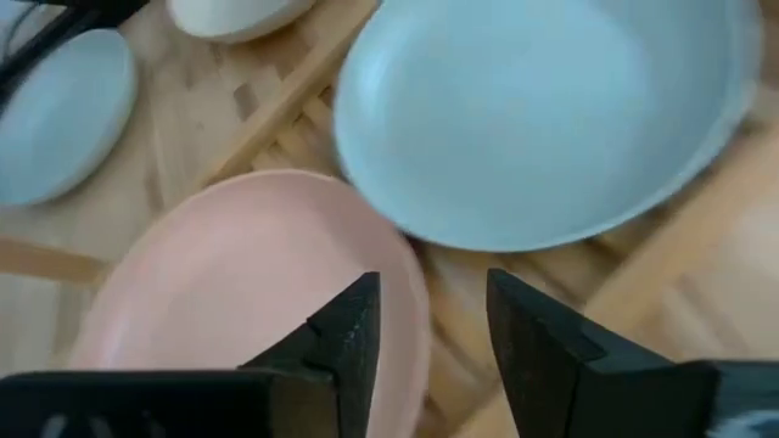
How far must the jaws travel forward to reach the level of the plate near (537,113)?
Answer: 11.4 cm
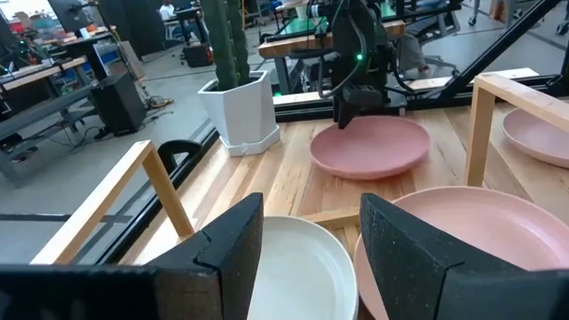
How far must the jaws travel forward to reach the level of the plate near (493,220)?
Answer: 18.1 cm
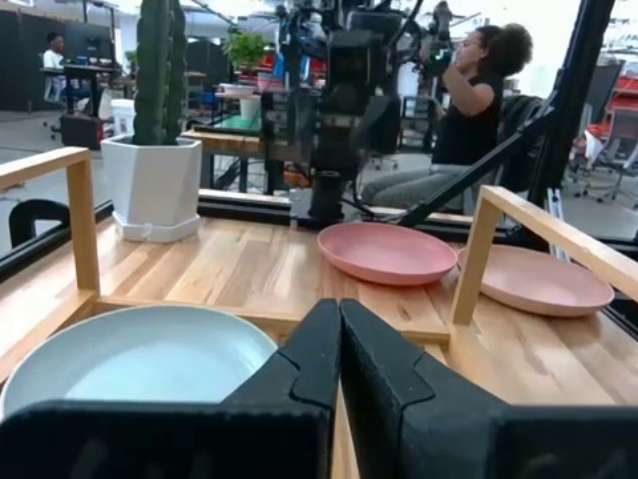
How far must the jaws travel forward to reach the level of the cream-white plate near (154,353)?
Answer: 22.9 cm
